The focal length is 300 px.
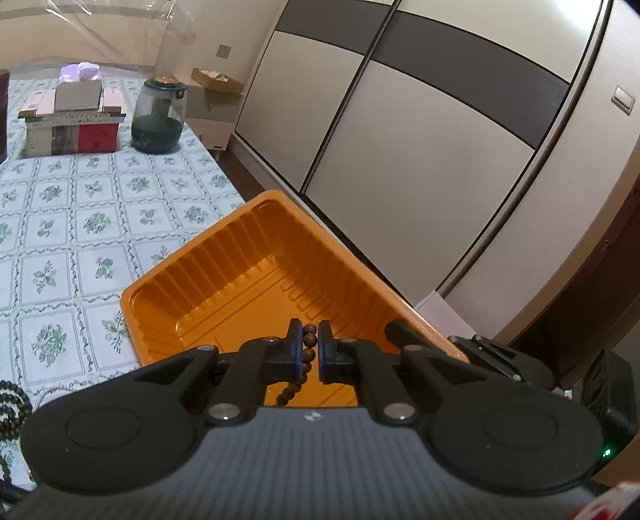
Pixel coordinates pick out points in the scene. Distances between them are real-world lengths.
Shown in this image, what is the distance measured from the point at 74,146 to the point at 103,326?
42.8 cm

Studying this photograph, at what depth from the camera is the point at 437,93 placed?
957 millimetres

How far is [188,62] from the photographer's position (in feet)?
4.729

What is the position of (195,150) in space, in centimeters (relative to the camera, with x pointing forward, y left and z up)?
(64.3, 27.8, 24.4)

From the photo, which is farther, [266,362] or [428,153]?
[428,153]

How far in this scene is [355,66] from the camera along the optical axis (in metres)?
1.187

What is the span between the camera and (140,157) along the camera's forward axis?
52.6 centimetres

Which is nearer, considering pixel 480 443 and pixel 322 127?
pixel 480 443

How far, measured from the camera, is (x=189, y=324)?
0.971ft

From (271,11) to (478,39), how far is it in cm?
136.0

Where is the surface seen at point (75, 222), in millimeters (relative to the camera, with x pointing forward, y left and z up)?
(331, 343, 44)

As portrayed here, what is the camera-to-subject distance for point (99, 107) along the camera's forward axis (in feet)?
1.375

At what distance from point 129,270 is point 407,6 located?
142.4 cm

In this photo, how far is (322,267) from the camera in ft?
0.913

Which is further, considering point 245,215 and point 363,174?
point 363,174

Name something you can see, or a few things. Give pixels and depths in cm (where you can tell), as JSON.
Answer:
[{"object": "floral patterned cover", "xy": [80, 208], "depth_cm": 35.4}, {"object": "brown bead bracelet", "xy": [307, 352]}, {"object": "orange ribbed tray", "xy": [240, 280], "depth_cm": 32.2}]

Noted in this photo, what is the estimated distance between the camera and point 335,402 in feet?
0.800

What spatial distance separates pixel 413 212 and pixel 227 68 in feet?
4.960
